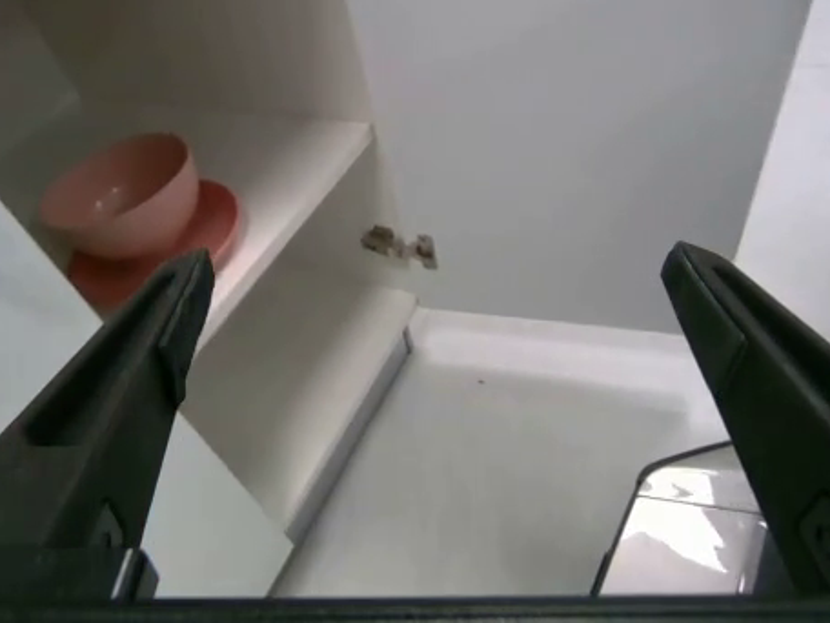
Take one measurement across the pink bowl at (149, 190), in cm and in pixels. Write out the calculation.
Real size ≈ 12.8 cm
Endpoints: (66, 235), (196, 166)
Size in the image = √((196 - 66)² + (235 - 166)²) = 147 px
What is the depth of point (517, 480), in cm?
79.4
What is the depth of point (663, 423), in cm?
81.7
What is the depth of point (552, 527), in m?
0.75
